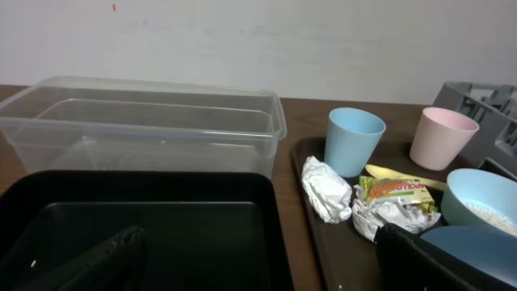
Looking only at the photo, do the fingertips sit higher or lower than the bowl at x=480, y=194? Lower.
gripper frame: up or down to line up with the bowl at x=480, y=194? Down.
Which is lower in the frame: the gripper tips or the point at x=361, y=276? The point at x=361, y=276.
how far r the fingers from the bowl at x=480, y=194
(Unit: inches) 15.4 inches.
